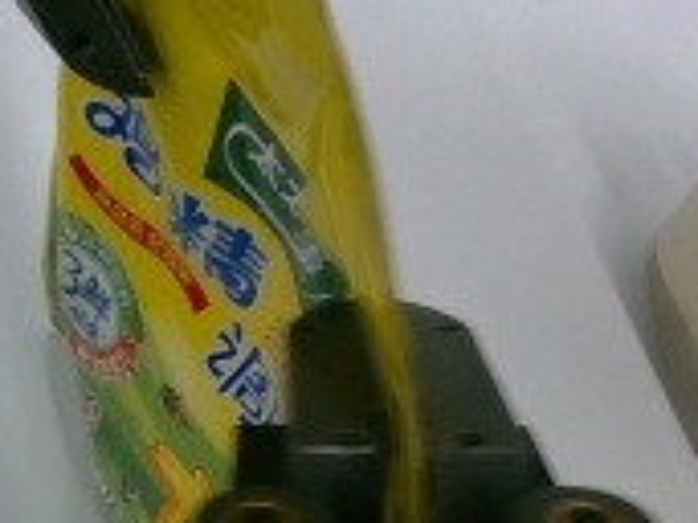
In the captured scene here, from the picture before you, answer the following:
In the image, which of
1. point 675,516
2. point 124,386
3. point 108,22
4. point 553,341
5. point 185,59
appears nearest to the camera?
point 108,22

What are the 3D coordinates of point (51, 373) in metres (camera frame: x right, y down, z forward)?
(-0.090, 0.034, 0.260)

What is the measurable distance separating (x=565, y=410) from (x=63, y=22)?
0.731ft

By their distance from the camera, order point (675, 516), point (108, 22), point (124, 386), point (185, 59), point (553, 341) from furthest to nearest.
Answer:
1. point (553, 341)
2. point (675, 516)
3. point (124, 386)
4. point (185, 59)
5. point (108, 22)

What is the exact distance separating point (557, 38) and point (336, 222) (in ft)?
0.894

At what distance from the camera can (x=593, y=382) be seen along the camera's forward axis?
0.951 ft

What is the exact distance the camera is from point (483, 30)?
34.8 cm

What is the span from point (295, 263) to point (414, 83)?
0.730 feet

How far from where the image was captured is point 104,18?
0.334 ft

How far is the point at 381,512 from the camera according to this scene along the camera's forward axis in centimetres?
8.0

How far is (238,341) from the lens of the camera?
148 mm

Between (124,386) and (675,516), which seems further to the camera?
(675,516)

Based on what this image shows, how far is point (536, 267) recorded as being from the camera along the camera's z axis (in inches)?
12.00

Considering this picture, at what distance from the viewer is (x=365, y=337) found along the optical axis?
10.4cm

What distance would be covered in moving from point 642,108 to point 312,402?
11.37 inches

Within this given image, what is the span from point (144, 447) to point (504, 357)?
0.447 feet

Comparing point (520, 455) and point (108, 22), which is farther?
point (108, 22)

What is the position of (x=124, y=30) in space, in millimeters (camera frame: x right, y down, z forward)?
(-30, -31, 120)

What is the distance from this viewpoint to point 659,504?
0.899 feet

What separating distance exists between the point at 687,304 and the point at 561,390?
0.049 m

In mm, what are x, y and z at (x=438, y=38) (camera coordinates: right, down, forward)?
(33, -83, 342)

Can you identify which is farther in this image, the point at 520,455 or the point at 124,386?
the point at 124,386

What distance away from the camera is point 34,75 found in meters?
0.305
